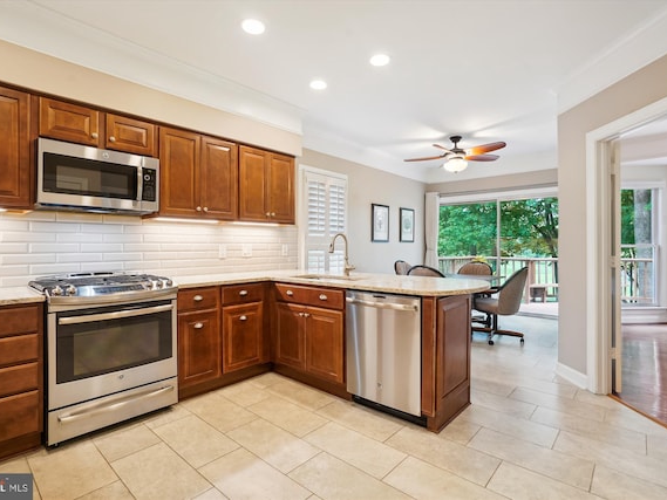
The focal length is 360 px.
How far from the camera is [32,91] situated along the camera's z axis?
2.26 metres

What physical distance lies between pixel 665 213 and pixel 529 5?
527 cm

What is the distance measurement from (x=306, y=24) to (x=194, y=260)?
2.20 meters

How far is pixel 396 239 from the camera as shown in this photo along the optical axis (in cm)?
628

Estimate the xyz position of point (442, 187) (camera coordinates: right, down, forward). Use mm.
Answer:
(2100, -1199, 6948)

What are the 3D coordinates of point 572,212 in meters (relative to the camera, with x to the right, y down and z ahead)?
(2.11, -0.33, 3.20)

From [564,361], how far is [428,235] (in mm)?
3875

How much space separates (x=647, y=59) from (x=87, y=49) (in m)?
3.87

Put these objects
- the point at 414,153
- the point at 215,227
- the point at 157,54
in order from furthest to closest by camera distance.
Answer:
1. the point at 414,153
2. the point at 215,227
3. the point at 157,54

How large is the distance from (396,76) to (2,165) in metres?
2.97

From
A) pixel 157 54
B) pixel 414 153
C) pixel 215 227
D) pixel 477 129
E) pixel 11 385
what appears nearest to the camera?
pixel 11 385

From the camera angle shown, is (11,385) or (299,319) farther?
(299,319)

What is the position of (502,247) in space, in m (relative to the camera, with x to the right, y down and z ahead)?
(3.05, -0.04, 6.54)

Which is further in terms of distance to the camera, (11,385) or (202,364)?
(202,364)

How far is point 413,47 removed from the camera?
271 centimetres

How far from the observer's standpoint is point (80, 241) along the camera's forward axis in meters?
2.65

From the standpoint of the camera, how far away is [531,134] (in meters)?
4.84

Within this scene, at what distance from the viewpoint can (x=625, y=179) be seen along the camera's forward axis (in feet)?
18.9

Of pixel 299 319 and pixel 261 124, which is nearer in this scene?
pixel 299 319

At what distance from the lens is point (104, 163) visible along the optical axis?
253 cm

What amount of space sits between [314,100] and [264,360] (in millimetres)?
2646

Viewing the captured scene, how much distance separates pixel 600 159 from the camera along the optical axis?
294cm

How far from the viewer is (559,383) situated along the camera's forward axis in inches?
123
